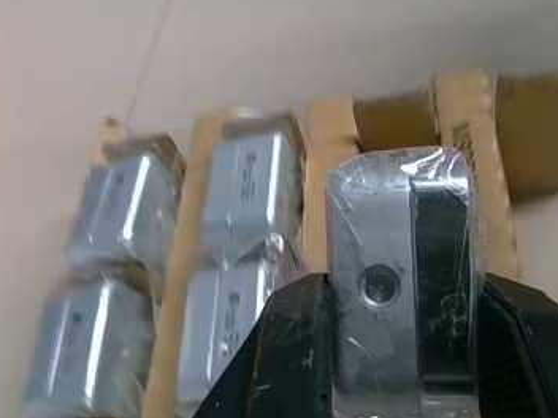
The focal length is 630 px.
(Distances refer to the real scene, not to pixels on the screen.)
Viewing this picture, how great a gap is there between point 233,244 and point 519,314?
0.357 ft

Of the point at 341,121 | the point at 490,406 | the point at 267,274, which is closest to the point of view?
the point at 490,406

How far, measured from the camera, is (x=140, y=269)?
0.628ft

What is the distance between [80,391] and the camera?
0.549 ft

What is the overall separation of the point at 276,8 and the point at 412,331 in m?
0.255

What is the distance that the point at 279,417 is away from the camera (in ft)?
0.215

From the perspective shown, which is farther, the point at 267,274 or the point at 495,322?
the point at 267,274

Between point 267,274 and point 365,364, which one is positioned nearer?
point 365,364

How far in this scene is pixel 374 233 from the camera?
0.092m

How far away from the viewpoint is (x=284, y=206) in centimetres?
18.4

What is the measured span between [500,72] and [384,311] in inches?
7.20

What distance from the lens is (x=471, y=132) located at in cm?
18.6

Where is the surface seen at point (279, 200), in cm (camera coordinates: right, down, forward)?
(0.1, -0.2, 18.3)

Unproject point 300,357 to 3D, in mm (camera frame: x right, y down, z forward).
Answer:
(3, 18, 74)

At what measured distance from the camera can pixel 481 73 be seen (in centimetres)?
19.6

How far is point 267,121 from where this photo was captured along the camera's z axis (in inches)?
8.02

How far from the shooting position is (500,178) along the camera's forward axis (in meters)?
0.174

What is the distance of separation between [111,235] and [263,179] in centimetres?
4.9

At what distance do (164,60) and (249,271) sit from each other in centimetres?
18.0

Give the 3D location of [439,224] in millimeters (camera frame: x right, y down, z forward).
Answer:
(23, 2, 90)

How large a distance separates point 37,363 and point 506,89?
0.155 metres

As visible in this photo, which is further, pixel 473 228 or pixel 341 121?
pixel 341 121

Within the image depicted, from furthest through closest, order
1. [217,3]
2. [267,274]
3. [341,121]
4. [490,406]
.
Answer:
1. [217,3]
2. [341,121]
3. [267,274]
4. [490,406]
